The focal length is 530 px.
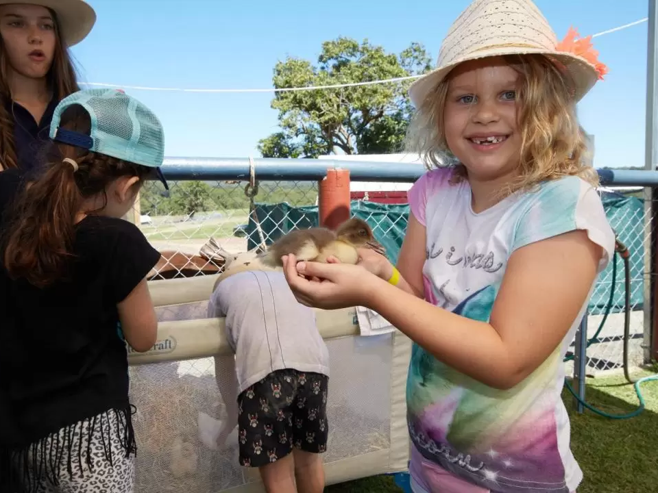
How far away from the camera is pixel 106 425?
153cm

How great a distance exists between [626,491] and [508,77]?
2.55 meters

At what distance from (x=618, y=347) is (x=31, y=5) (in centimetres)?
541

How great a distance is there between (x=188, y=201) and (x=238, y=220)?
1.72 feet

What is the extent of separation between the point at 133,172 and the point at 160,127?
0.18 meters

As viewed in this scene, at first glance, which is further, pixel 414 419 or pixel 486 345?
pixel 414 419

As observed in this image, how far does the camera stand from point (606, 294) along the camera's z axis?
6.58m

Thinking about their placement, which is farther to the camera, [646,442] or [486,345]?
[646,442]

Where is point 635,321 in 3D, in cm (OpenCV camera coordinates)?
(347, 85, 608)

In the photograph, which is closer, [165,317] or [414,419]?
[414,419]

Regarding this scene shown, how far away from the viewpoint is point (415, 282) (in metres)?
1.54

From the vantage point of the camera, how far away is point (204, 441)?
217cm

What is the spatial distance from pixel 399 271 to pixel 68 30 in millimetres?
1914

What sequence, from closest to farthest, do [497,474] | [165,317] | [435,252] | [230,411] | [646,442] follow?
[497,474], [435,252], [230,411], [165,317], [646,442]

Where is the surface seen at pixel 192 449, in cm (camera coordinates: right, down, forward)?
(-56, 83, 213)

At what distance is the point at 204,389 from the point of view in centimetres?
215

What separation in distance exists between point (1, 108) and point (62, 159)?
79 cm

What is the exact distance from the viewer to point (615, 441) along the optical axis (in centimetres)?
328

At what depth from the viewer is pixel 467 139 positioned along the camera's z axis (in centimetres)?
126

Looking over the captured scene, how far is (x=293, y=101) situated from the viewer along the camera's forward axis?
2587 cm

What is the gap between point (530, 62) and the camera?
48.4 inches

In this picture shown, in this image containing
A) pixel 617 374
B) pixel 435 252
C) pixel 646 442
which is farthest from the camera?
pixel 617 374

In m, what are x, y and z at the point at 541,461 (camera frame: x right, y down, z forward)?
(0.46, 0.47, 1.16)
